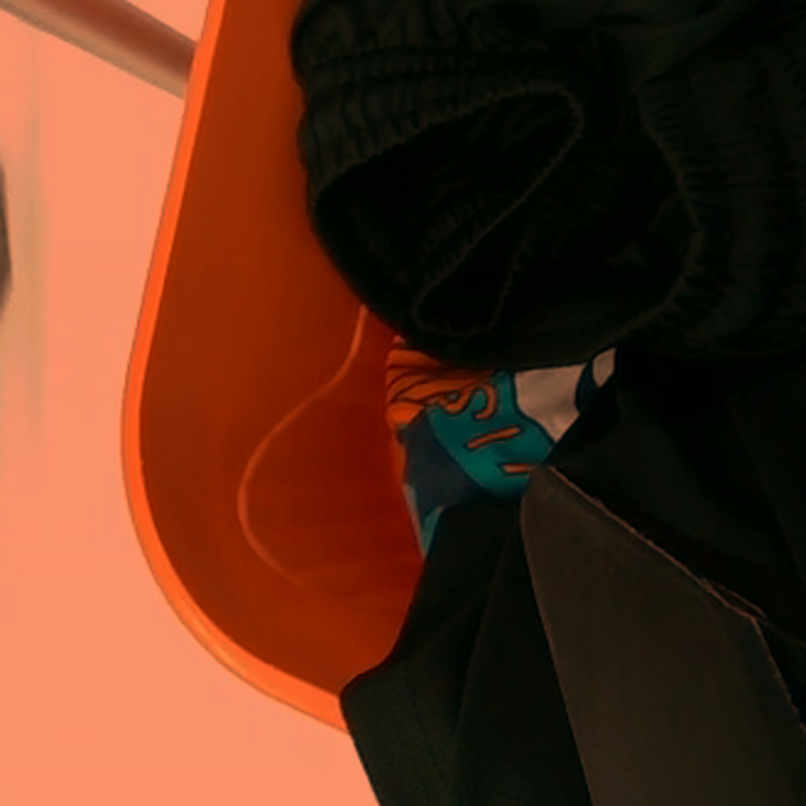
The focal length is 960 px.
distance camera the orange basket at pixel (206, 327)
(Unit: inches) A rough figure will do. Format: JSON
{"result_in": 12}
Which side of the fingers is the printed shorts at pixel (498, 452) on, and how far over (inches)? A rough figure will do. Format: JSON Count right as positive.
{"right_in": 3}
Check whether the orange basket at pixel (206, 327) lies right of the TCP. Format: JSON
{"result": false}
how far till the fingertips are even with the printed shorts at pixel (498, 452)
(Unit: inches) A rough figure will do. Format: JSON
{"result_in": 3}
